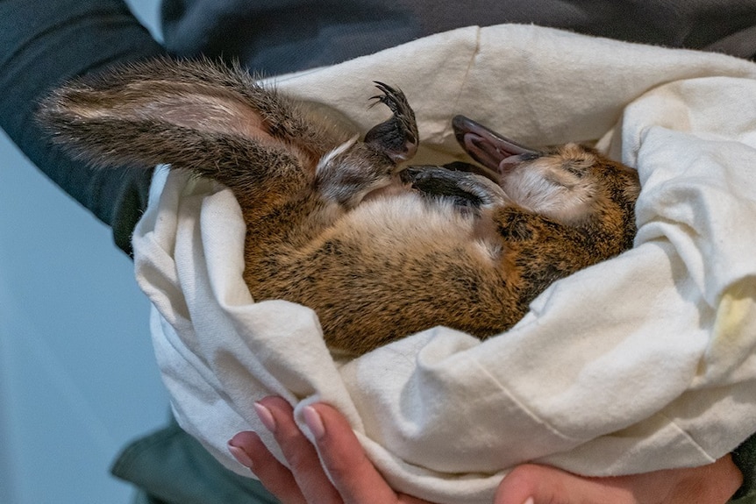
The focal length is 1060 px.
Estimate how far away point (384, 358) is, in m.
0.54
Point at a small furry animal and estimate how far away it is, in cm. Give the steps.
Location: (359, 199)
Endpoints: (43, 107), (626, 247)
Size in pixels = √((626 - 43)² + (247 - 107)²) = 600 px
Real size ≈ 34.0 cm
Distance from the camera = focal length · real size / size in pixels = 1060 · 34.0 / 600 = 60.1 cm
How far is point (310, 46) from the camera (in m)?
0.67
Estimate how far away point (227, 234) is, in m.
0.56
